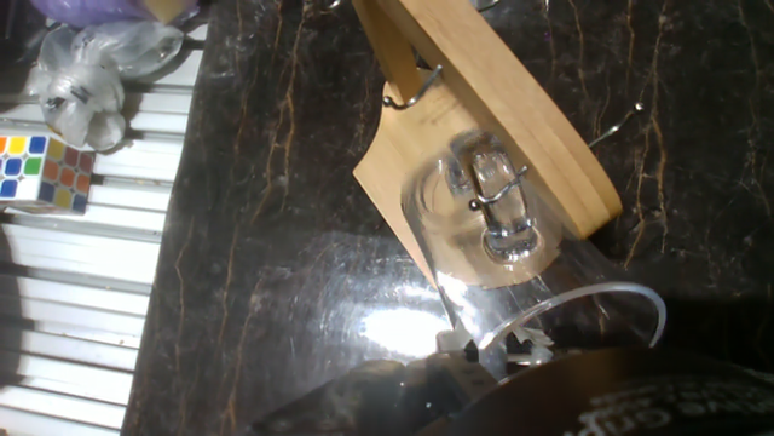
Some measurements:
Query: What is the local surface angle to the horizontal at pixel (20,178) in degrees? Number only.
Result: 1
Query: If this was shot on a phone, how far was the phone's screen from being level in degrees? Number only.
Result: 16
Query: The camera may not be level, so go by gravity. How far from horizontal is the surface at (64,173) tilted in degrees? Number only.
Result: 88
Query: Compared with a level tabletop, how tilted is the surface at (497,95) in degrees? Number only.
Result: 7
